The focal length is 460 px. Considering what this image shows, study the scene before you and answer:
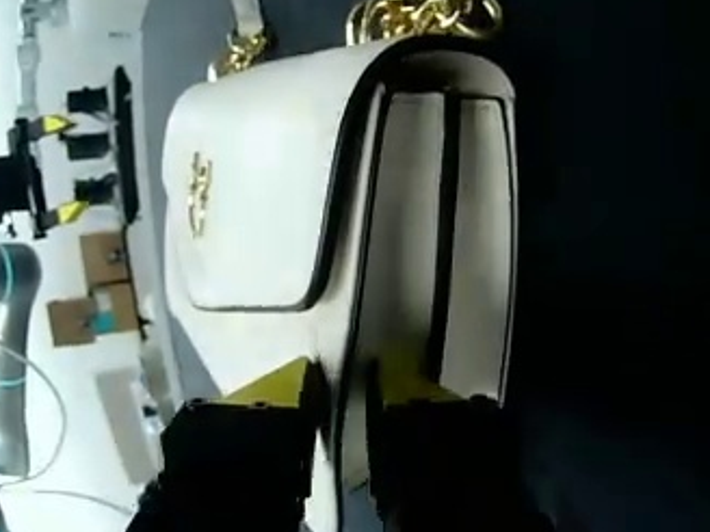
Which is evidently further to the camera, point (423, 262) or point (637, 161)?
point (423, 262)

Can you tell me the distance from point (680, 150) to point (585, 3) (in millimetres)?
39

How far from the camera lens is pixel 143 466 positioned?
2.996 meters

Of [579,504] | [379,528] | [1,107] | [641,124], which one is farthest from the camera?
[1,107]

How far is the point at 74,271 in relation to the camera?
2.366 m

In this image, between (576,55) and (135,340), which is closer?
(576,55)

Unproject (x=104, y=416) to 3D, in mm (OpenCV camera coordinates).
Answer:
(-1728, 1142, 2793)

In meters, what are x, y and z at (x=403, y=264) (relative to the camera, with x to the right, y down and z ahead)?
(0.012, 0.000, 0.116)

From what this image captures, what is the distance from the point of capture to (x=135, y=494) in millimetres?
2979

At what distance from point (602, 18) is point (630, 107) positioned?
0.021 m

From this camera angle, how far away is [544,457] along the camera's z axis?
0.387 feet

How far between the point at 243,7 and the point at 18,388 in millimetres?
761

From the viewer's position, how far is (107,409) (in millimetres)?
2798

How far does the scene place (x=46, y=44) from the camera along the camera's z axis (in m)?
2.184

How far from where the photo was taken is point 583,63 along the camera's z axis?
8.6 cm

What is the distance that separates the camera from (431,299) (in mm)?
120

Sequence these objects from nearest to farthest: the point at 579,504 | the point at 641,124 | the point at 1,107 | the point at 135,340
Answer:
the point at 641,124, the point at 579,504, the point at 1,107, the point at 135,340

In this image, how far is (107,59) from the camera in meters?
2.413

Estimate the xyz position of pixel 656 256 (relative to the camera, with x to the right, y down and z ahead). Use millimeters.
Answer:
(64, 1, 82)

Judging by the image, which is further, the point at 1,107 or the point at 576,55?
the point at 1,107

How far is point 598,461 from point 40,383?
3277 millimetres

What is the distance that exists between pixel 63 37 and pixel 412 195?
3159 millimetres

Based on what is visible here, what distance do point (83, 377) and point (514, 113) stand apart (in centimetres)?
328.0
